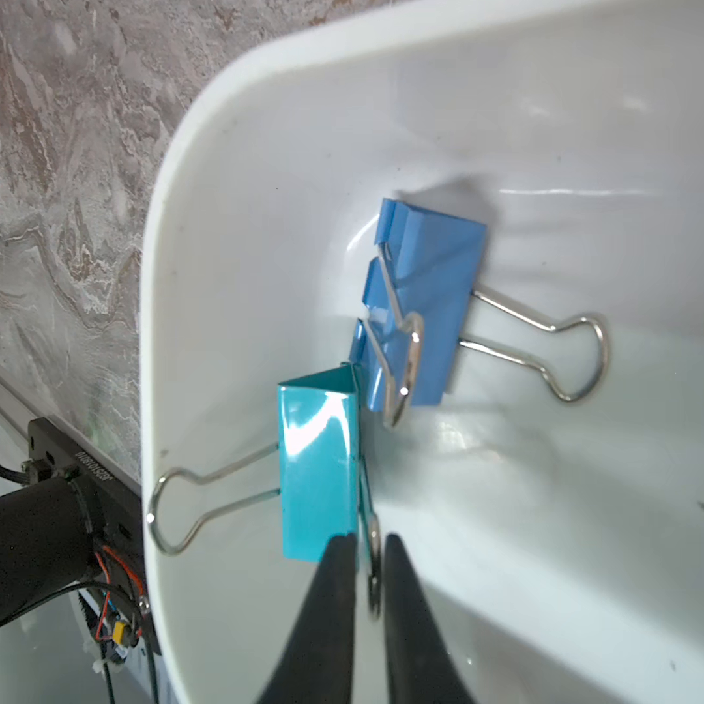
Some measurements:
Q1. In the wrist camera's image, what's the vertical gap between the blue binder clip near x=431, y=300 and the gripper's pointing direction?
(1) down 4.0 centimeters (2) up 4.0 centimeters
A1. (2) up 4.0 centimeters

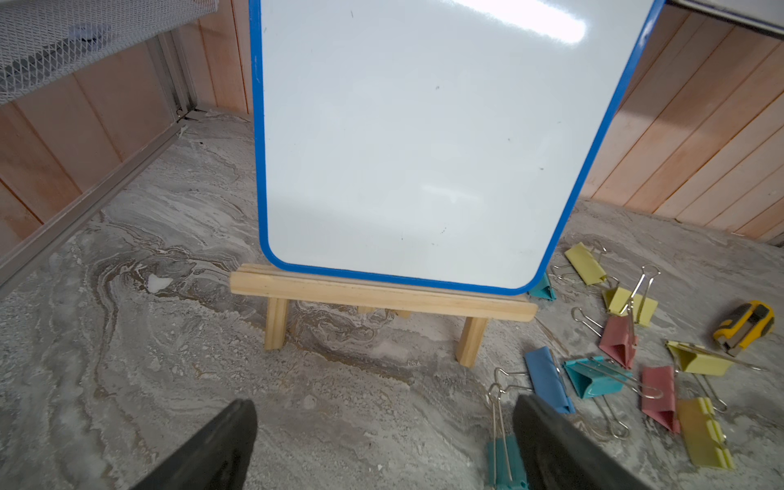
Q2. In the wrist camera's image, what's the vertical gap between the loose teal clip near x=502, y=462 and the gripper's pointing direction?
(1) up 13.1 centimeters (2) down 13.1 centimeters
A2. (2) down 13.1 centimeters

